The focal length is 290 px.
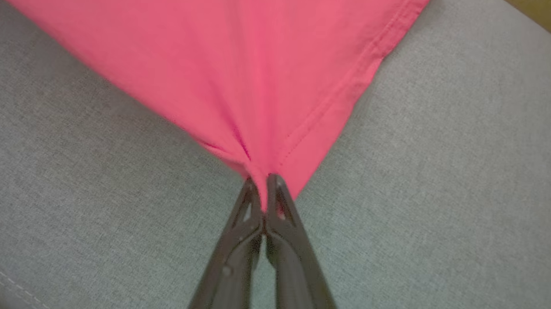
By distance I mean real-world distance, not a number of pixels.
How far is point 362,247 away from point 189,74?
0.480 feet

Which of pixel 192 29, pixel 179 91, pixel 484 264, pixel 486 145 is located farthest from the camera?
pixel 486 145

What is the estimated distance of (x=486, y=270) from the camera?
196 millimetres

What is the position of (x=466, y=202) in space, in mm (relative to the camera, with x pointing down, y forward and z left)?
(34, 208, -136)

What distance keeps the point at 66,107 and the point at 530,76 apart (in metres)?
0.39

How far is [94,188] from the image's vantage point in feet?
0.54

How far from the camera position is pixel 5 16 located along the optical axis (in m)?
0.18

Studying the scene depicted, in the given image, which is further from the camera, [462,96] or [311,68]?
[462,96]

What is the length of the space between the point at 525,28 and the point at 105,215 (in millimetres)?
446

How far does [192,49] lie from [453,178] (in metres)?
0.20

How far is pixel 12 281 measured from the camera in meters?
0.15

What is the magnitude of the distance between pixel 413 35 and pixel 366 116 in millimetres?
99

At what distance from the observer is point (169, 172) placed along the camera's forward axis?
0.17m

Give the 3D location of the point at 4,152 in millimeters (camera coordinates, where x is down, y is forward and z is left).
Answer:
(-1, 162, 164)

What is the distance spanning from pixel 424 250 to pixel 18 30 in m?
0.30

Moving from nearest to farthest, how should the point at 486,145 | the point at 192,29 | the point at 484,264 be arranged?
the point at 192,29
the point at 484,264
the point at 486,145

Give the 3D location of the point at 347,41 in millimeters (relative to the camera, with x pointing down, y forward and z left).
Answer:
(-85, 218, -53)

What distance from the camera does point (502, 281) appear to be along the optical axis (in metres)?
0.20

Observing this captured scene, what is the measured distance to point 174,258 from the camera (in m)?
0.16

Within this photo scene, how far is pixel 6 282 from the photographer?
0.15 m

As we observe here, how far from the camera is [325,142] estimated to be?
182 mm

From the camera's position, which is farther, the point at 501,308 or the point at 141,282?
the point at 501,308

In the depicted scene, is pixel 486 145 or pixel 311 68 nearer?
pixel 311 68
